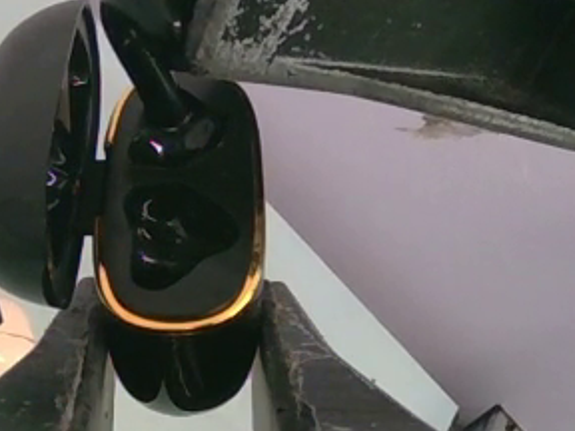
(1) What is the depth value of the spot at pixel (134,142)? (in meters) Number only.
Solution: 0.120
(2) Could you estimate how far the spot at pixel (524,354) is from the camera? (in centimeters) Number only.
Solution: 73.2
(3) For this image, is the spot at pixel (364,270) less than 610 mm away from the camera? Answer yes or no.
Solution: No
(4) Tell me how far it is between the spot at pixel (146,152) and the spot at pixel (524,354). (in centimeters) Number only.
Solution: 66.0
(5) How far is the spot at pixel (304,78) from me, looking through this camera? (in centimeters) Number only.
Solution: 12.2
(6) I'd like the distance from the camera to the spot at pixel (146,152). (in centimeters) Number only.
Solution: 12.0
